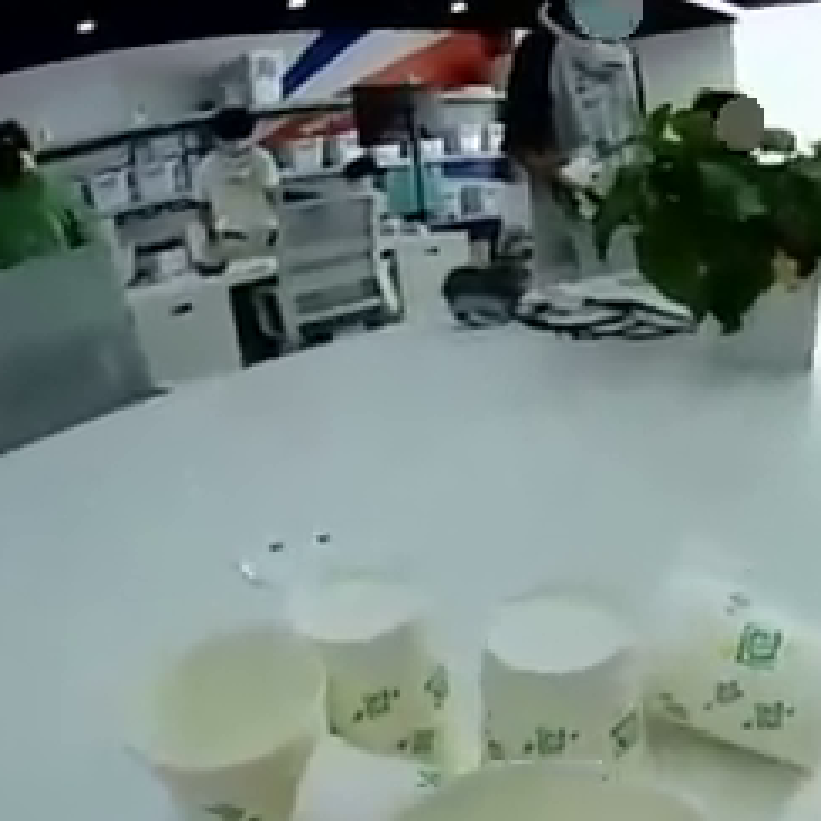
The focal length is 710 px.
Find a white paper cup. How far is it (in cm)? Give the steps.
Pixel: (556, 667)
Opposite edges: (482, 677), (637, 677)
Apparent size = 637 - 482 = 155 px
Physical size ≈ 5.1 cm
Distance = focal length · physical size / apparent size = 710 · 5.1 / 155 = 23.4 cm
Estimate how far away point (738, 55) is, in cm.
501.6
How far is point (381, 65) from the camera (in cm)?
522.1
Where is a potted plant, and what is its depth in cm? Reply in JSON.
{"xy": [738, 230], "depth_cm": 66.7}
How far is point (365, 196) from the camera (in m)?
2.814
